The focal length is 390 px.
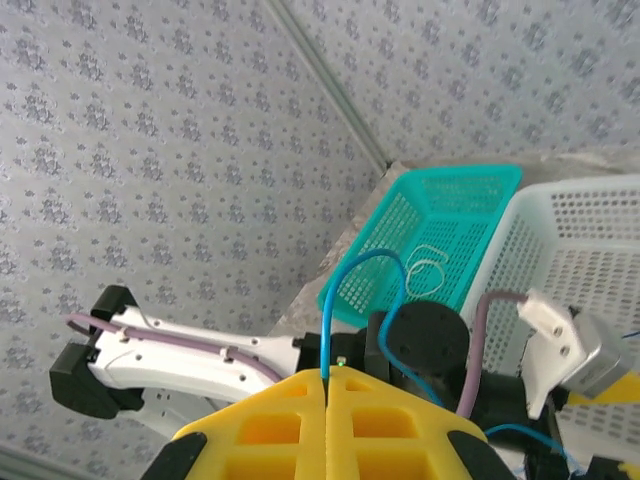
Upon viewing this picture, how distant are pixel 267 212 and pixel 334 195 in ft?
0.689

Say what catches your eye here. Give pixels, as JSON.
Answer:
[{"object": "blue cable", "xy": [370, 253]}]

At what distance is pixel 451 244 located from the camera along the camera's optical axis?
745 mm

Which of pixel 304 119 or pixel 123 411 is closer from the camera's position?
pixel 123 411

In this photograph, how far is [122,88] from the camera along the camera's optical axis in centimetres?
72.4

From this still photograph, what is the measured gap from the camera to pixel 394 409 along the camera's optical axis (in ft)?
0.233

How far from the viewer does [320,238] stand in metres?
1.046

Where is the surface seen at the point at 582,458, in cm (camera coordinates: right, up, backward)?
(28.7, -24.0, -42.6)

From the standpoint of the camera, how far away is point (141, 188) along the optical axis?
763 millimetres

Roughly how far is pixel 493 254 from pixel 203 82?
65.7 cm

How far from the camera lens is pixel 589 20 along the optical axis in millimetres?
565

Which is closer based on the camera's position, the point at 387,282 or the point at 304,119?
the point at 387,282

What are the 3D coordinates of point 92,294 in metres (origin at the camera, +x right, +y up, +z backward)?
(-0.434, -0.102, -0.734)

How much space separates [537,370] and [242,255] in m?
0.720

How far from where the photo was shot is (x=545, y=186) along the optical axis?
577 millimetres

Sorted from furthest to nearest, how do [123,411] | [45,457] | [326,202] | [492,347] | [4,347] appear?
1. [326,202]
2. [45,457]
3. [4,347]
4. [492,347]
5. [123,411]

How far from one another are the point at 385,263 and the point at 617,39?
506 millimetres

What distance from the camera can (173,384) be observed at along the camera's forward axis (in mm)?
338
